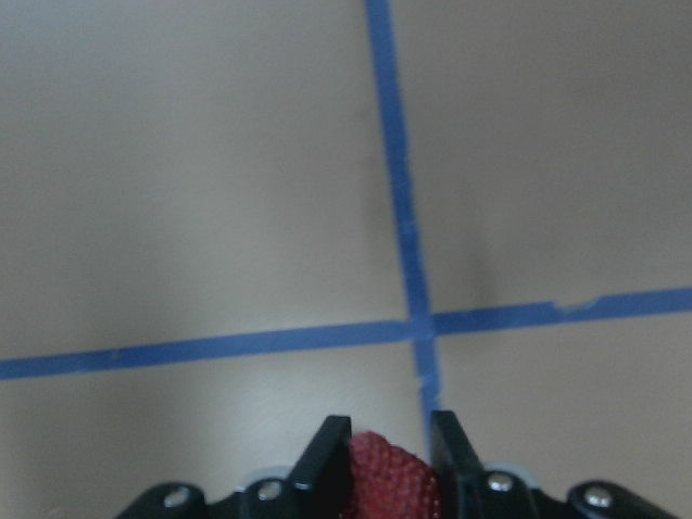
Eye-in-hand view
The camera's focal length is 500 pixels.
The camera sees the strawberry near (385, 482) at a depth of 127 mm.
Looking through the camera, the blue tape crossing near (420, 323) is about 208 mm away.
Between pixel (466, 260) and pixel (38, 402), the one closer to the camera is pixel (466, 260).
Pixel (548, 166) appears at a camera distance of 196 mm.
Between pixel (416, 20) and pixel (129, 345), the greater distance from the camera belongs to pixel (129, 345).
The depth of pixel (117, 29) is 212 mm.
